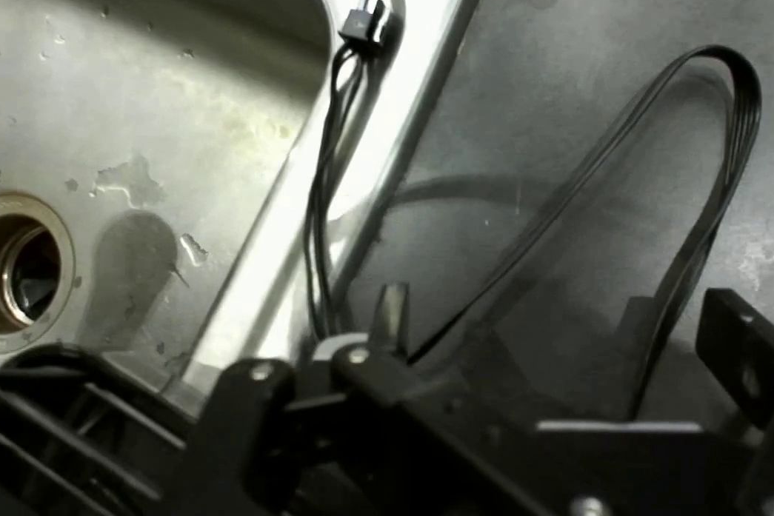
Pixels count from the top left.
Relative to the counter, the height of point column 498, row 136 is 0 cm.
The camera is 21 cm above the counter.
